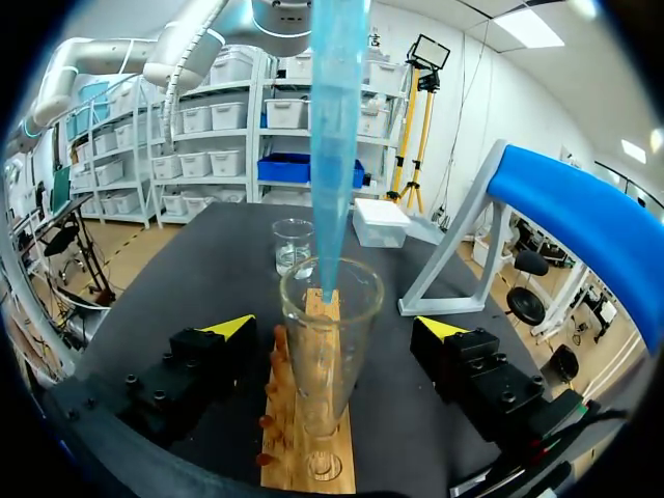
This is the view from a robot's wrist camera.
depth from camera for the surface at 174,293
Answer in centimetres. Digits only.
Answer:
27.7
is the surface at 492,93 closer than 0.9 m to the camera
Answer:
nope
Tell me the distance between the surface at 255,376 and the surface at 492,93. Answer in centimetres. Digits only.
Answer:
317.5
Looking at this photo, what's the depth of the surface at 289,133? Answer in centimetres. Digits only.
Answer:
147.8
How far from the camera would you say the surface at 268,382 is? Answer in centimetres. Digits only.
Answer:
19.5
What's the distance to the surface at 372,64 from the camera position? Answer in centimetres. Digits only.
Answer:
124.7
